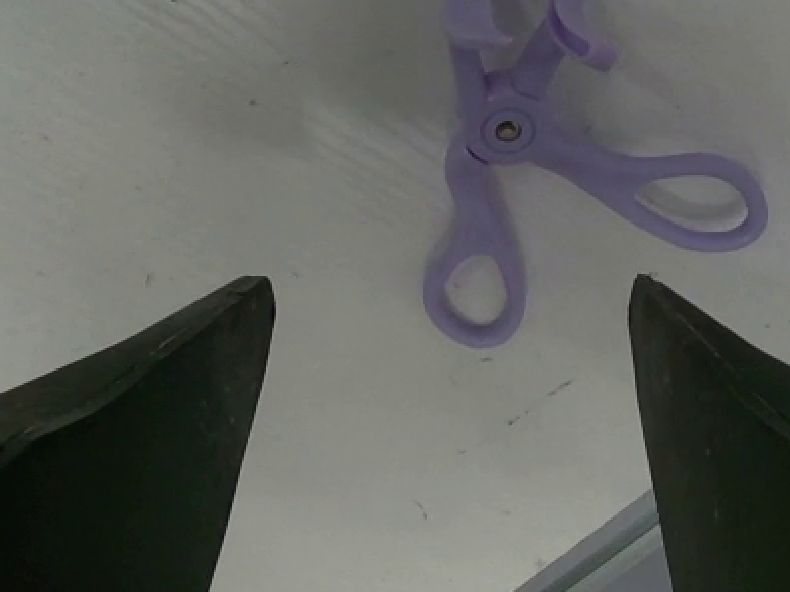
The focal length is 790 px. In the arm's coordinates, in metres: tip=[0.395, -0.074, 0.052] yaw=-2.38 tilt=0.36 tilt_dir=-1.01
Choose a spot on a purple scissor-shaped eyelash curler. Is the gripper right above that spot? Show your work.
Purple scissor-shaped eyelash curler: pixel (510, 129)
Going straight down, the gripper lands at: (443, 183)
Gap right in the image ~ 0.014 m
Gap up in the image ~ 0.020 m
Image right, in the arm's axes = (cos(yaw), sin(yaw)) = (cos(-2.38), sin(-2.38)) = (-0.724, -0.690)
Image up, in the arm's axes = (-sin(yaw), cos(yaw)) = (0.690, -0.724)
Move = gap right * image right + gap up * image up = 0.014 * (-0.724, -0.690) + 0.020 * (0.690, -0.724) = (0.004, -0.024) m
Target = tip + move = (0.395, -0.074) + (0.004, -0.024) = (0.399, -0.098) m
Length of the move = sqrt(0.004**2 + (-0.024)**2) = 0.024 m
Lined up (within 0.02 m)? 0.024 >= 0.02, so no
